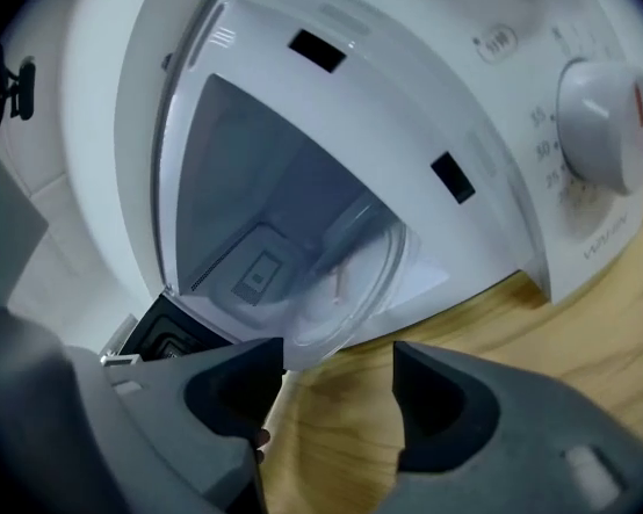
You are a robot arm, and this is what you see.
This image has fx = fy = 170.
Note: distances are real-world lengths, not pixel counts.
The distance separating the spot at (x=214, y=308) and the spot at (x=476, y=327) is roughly 33.1 centimeters.
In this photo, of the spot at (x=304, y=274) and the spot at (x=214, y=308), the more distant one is the spot at (x=304, y=274).
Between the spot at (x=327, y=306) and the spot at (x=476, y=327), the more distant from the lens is the spot at (x=327, y=306).
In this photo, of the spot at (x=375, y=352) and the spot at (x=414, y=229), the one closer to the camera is the spot at (x=414, y=229).
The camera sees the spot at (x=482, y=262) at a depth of 7.8 centimeters.
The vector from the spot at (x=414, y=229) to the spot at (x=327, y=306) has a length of 17.8 centimeters.
